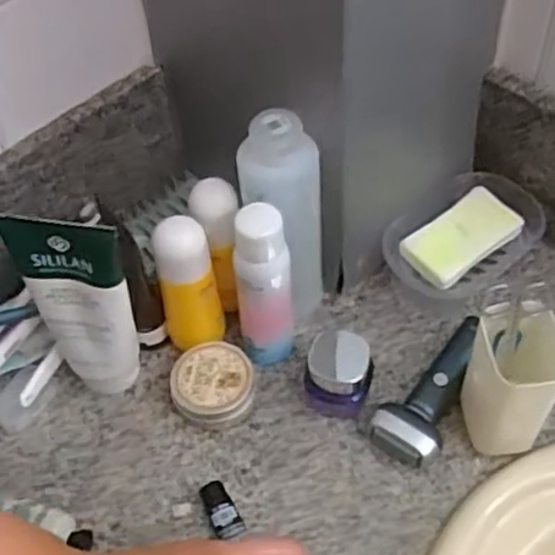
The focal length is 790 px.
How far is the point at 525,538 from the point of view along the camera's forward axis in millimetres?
591

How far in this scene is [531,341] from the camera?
0.588 meters

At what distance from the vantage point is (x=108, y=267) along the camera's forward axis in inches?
22.11

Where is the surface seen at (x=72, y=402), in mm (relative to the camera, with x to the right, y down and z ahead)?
(-174, 106, 673)

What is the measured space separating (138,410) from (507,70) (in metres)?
0.429

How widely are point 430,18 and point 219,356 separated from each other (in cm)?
37.9

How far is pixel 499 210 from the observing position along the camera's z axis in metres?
0.730

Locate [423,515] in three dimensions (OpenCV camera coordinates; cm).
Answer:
(11.2, 18.2, 60.5)

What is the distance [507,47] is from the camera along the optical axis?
26.33 inches

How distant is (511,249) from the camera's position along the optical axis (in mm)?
719

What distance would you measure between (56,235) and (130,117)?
204 mm

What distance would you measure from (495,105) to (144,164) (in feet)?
1.083

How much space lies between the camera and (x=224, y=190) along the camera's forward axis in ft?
2.019

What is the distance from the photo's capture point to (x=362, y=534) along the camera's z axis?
598mm

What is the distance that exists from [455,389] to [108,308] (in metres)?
0.287

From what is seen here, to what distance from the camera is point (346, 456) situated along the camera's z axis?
0.636 m

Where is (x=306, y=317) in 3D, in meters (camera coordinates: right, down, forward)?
(0.026, 0.036, 0.712)

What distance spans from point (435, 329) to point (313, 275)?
4.71 inches
